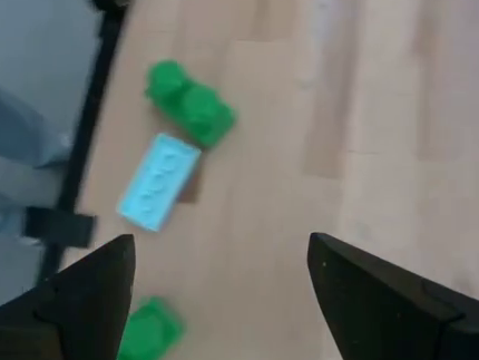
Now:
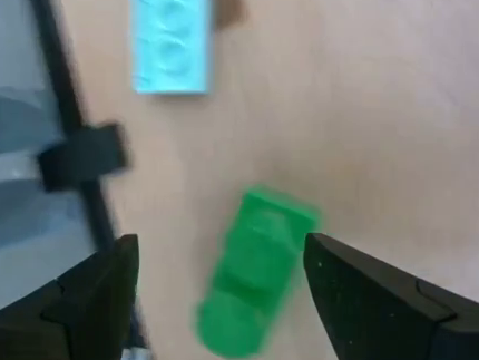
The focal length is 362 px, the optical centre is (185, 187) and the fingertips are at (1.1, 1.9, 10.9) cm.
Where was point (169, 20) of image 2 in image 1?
[155, 183]
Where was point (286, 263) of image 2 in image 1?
[154, 352]
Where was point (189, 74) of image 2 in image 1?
[152, 216]
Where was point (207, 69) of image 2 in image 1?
[162, 219]
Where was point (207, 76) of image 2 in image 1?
[161, 222]
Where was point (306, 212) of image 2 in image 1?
[175, 326]
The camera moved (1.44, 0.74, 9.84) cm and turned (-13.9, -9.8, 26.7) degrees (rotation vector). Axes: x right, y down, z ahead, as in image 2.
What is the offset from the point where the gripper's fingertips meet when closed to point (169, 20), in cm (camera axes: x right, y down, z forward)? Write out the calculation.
Match in image 1: (155, 183)
Lens distortion: small
Without the rotation = (155, 183) rotated by (13.9, 9.8, -26.7) degrees = (196, 96)
Disparity in y = 96 - 20 = 76 px
Pixels from centre = 96 - 187 = -91 px
Depth = (focal length * move down - pixels from centre * move ahead) / disparity = (362 * 0.74 - (-91) * 9.84) / 76 = (267.88 - (-895.44)) / 76 = 1163.32 / 76 = 15.3 cm
Right of the camera = (x - centre x) * depth / focal length = (169 - 185) * 15.3 / 362 = -0.7 cm
Down from the camera = (y - centre y) * depth / focal length = (20 - 187) * 15.3 / 362 = -7.1 cm
From the fingertips = (right, down, depth) - fingertips = (-0.7, -7.1, 15.3) - (1.1, 1.9, 10.9) = (-1.8, -9.0, 4.4) cm
Between the fingers? no
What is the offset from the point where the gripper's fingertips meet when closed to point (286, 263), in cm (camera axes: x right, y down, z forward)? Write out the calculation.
Match in image 1: (154, 352)
Lens distortion: small, but the parallax is too slight for a reliable depth
Depth by eye: about 12.4 cm
Right of the camera = (x - centre x) * depth / focal length = (286 - 185) * 12.4 / 362 = 3.5 cm
Down from the camera = (y - centre y) * depth / focal length = (263 - 187) * 12.4 / 362 = 2.6 cm
From the fingertips = (right, down, depth) - fingertips = (3.5, 2.6, 12.4) - (1.1, 1.9, 10.9) = (2.4, 0.7, 1.5) cm
Between the fingers? maybe
